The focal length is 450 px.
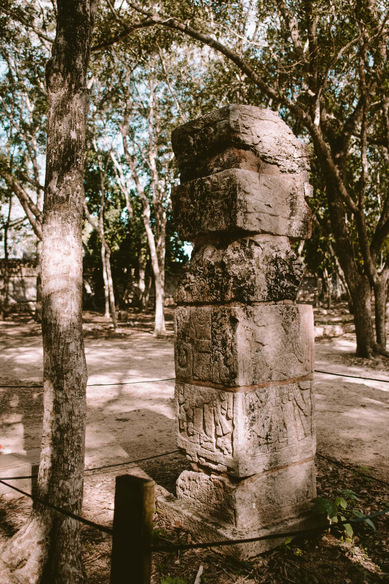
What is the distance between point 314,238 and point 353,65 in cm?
1291

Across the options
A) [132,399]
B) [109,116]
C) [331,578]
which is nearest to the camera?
[331,578]

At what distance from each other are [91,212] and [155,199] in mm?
11979

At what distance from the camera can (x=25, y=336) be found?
50.0 feet

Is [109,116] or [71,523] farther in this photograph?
[109,116]

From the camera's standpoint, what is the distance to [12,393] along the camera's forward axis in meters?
7.85

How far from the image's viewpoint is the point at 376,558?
2.99m

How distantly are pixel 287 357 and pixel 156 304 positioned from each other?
12596 millimetres

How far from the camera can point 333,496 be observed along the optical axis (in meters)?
3.79

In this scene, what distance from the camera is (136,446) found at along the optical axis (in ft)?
17.3

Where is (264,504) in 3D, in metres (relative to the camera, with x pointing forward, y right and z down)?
(3.09, 0.47, 1.44)

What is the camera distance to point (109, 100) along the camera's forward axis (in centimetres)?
1566

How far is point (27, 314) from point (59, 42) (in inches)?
831

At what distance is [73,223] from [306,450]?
7.60 ft

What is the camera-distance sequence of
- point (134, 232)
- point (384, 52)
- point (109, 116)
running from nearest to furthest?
point (384, 52)
point (109, 116)
point (134, 232)

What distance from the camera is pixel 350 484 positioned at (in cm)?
408

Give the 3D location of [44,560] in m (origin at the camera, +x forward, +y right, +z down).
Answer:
(2.71, -0.90, 1.60)

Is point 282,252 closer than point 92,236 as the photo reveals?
Yes

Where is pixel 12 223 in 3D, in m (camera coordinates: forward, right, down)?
(23.30, -9.30, -3.53)

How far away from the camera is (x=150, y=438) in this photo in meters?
5.56

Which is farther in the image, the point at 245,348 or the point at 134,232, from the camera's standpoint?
the point at 134,232

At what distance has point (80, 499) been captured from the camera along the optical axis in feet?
9.48

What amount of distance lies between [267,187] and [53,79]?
162cm
